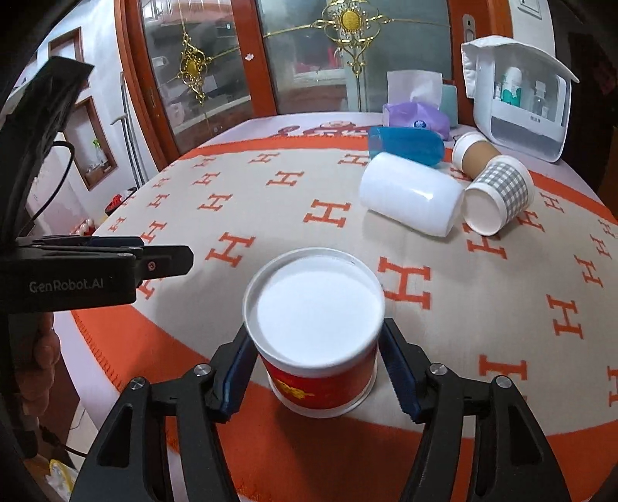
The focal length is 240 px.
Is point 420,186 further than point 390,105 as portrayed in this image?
No

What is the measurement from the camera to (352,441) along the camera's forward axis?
111mm

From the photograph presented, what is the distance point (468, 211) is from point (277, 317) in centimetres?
22.9

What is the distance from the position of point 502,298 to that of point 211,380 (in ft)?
0.701

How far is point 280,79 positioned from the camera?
64.6 centimetres

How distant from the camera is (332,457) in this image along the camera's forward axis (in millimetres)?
105

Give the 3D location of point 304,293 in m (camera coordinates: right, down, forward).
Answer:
(-0.006, 0.011, 0.092)

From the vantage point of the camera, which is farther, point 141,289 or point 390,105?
point 390,105

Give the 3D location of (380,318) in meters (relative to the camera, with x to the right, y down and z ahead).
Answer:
(0.022, 0.019, 0.082)

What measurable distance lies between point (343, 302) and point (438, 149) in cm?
32.0

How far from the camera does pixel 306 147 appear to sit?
1.376ft

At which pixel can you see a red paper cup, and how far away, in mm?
[320, 367], 72 mm

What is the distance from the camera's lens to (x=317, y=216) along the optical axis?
0.259 metres

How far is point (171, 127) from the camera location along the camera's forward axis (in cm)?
95.6

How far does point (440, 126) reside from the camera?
1.268 ft

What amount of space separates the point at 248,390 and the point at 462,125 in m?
0.790

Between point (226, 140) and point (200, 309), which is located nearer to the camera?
point (200, 309)

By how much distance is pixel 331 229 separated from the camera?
240 mm
